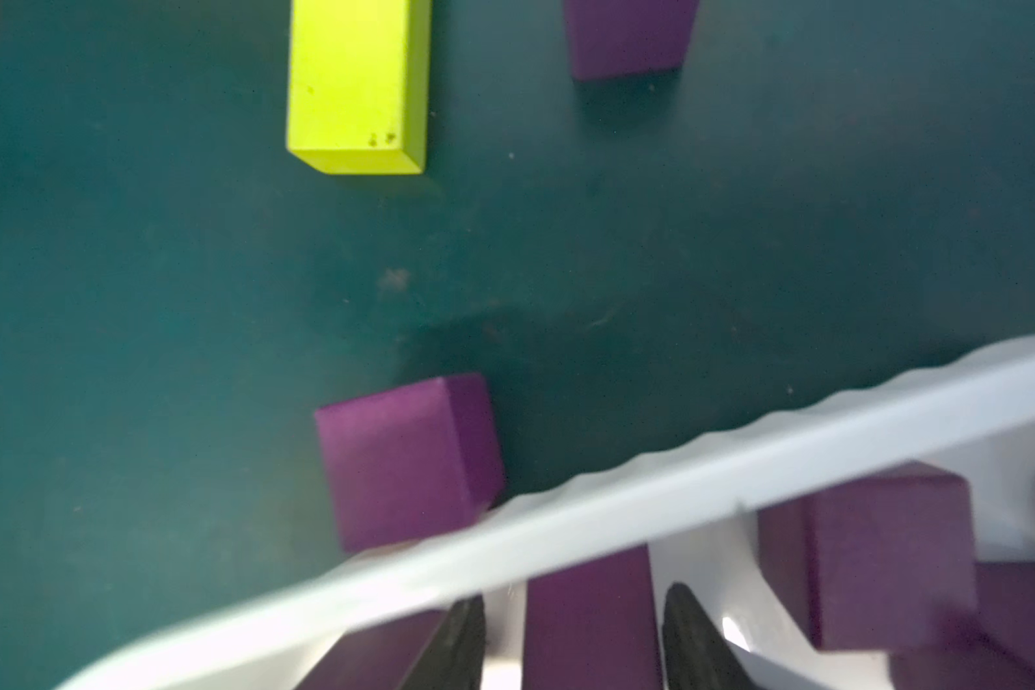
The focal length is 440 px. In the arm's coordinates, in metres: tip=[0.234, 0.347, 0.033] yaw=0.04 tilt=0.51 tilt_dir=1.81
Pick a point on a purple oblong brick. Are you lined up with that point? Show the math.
Purple oblong brick: at (592, 689)
Going straight down, the gripper lands at: (566, 620)
Error right in the image ≈ 0.006 m
Error up in the image ≈ -0.004 m
Image right, in the arm's axes = (cos(yaw), sin(yaw)) = (cos(0.04), sin(0.04)) = (0.999, 0.040)
Image up, in the arm's axes = (-sin(yaw), cos(yaw)) = (-0.040, 0.999)
Move = error right * image right + error up * image up = 0.006 * (0.999, 0.040) + (-0.004) * (-0.040, 0.999) = (0.006, -0.004) m
Goal = tip + move = (0.234, 0.347) + (0.006, -0.004) = (0.240, 0.343) m
Length of the move = sqrt(0.006^2 + (-0.004)^2) = 0.007 m
Lined up (within 0.02 m)? 0.007 < 0.02, so yes
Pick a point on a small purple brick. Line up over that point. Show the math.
Small purple brick: at (866, 548)
Going straight down, the gripper lands at: (566, 620)
Error right in the image ≈ 0.057 m
Error up in the image ≈ 0.020 m
Image right, in the arm's axes = (cos(yaw), sin(yaw)) = (cos(0.04), sin(0.04)) = (0.999, 0.040)
Image up, in the arm's axes = (-sin(yaw), cos(yaw)) = (-0.040, 0.999)
Move = error right * image right + error up * image up = 0.057 * (0.999, 0.040) + 0.020 * (-0.040, 0.999) = (0.056, 0.022) m
Goal = tip + move = (0.234, 0.347) + (0.056, 0.022) = (0.290, 0.369) m
Length of the move = sqrt(0.056^2 + 0.022^2) = 0.060 m
Lined up already (within 0.02 m)? 0.060 >= 0.02, so no
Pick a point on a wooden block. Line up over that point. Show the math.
Wooden block: at (358, 82)
Going straight down, the gripper lands at: (566, 620)
Error right in the image ≈ -0.054 m
Error up in the image ≈ 0.117 m
Image right, in the arm's axes = (cos(yaw), sin(yaw)) = (cos(0.04), sin(0.04)) = (0.999, 0.040)
Image up, in the arm's axes = (-sin(yaw), cos(yaw)) = (-0.040, 0.999)
Move = error right * image right + error up * image up = -0.054 * (0.999, 0.040) + 0.117 * (-0.040, 0.999) = (-0.059, 0.115) m
Goal = tip + move = (0.234, 0.347) + (-0.059, 0.115) = (0.175, 0.462) m
Length of the move = sqrt((-0.059)^2 + 0.115^2) = 0.129 m
Lined up already (within 0.02 m)? 0.129 >= 0.02, so no
